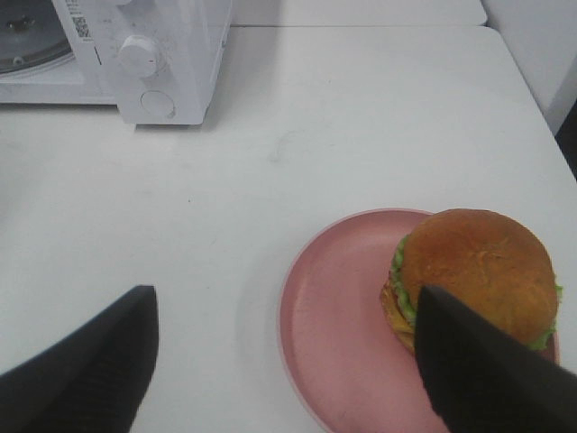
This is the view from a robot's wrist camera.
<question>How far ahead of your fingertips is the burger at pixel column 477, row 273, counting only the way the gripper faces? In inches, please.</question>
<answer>5.7 in</answer>
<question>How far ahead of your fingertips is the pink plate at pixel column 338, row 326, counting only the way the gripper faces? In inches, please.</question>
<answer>8.0 in</answer>
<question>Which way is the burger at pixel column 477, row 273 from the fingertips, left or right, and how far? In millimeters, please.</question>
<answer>121 mm right</answer>
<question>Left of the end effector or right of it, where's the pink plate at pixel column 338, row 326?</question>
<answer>right</answer>
